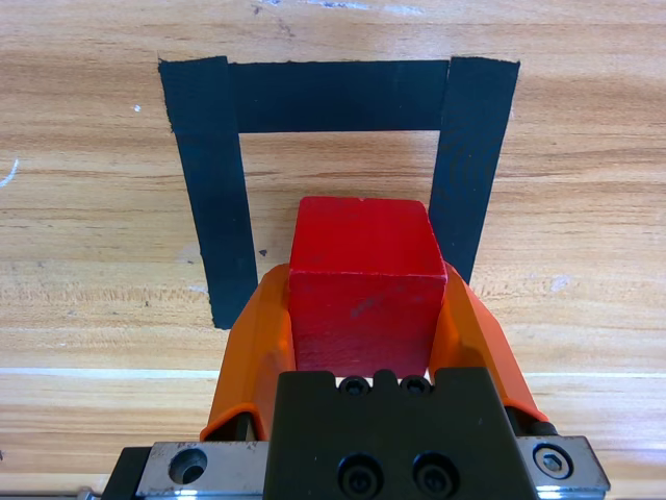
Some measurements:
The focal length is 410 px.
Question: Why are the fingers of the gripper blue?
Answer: The fingers of the gripper are not blue; they are orange.

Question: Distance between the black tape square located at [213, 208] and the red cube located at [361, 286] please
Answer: About 0.066 m.

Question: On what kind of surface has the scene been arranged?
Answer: The scene is arranged on a light brown surface with a wood grain.

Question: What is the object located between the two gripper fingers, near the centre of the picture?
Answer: A red block

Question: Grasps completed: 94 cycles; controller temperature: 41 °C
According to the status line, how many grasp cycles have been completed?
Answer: The status line reports that 94 cycles have been completed.

